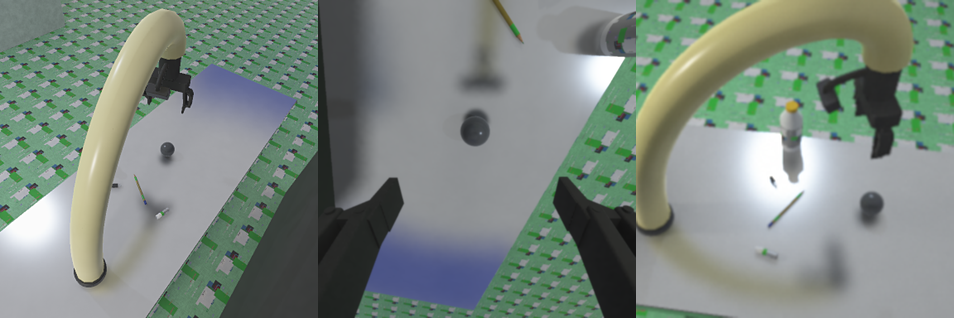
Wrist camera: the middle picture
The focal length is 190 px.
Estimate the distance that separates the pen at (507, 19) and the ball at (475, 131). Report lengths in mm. 179mm.
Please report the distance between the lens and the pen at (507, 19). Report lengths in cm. 29.1cm.
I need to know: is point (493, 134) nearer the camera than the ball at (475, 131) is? No.
